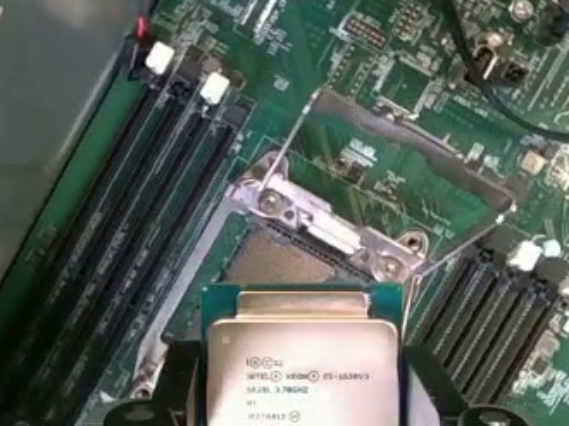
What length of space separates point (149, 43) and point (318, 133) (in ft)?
0.214

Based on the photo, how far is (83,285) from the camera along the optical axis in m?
0.237

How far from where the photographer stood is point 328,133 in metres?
0.237

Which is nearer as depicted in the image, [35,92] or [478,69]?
[35,92]

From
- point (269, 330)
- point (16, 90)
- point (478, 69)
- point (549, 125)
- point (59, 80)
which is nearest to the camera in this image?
point (269, 330)

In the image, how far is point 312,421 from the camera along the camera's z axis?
138mm

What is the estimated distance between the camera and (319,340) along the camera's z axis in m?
0.139

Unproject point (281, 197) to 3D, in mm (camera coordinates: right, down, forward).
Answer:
(-1, -5, 232)

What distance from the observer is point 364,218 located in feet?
0.788

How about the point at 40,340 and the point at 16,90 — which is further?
the point at 40,340

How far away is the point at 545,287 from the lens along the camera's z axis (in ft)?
0.750

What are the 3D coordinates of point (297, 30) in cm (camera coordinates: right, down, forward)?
(0.4, -6.4, 23.4)

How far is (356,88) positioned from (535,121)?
0.063 metres

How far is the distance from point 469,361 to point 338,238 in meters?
0.064

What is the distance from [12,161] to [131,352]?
0.086 m

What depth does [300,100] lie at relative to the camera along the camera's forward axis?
0.775 ft

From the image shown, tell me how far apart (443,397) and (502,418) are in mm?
15

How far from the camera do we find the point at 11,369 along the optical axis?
24.1 centimetres

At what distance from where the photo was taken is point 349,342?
13.9 centimetres

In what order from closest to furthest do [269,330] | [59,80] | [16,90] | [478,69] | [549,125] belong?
1. [269,330]
2. [16,90]
3. [59,80]
4. [478,69]
5. [549,125]

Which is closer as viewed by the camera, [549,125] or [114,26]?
[114,26]

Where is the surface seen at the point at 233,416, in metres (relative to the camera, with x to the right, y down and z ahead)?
(-0.010, 0.041, 0.138)

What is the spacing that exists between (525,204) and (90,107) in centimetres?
15.5
